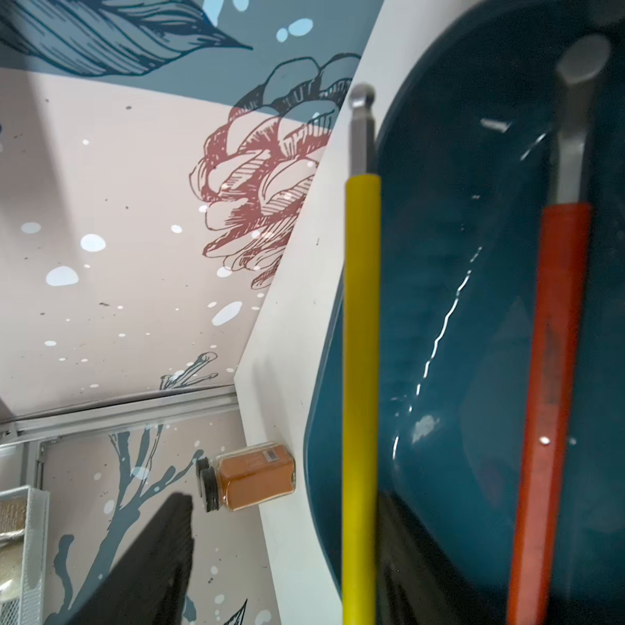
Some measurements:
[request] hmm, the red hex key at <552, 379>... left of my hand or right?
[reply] right
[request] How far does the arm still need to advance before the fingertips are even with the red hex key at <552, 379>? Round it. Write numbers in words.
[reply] four centimetres
